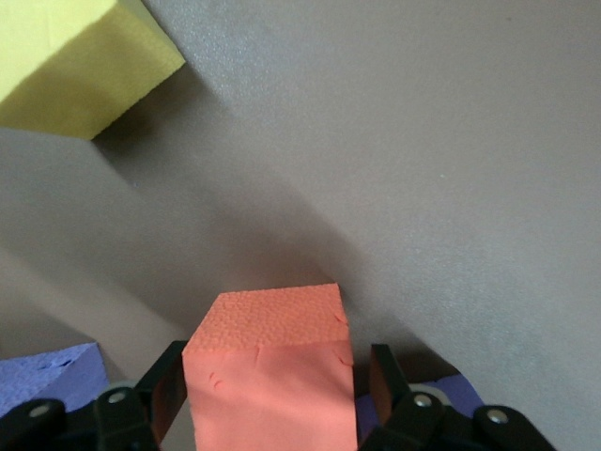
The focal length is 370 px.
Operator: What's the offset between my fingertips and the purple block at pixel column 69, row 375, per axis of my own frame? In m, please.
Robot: Left 0.098 metres, then down 0.006 metres, then forward 0.002 metres.
